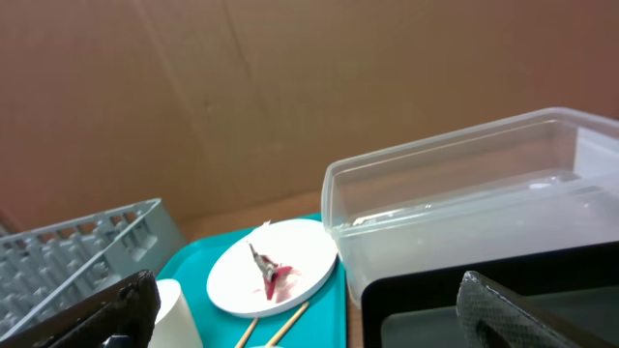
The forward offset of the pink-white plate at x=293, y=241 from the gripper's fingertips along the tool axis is 311mm.
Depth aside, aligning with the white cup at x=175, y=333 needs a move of 127mm to the left and 194mm down.
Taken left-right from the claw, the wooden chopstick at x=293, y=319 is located 16mm to the left.
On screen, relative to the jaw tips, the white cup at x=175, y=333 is lower.
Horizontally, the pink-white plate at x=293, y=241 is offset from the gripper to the left.
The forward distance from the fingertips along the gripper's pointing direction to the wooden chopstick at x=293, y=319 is 171mm.
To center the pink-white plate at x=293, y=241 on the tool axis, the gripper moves 22mm to the left and 215mm down.
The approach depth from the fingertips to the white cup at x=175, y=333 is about 136mm.
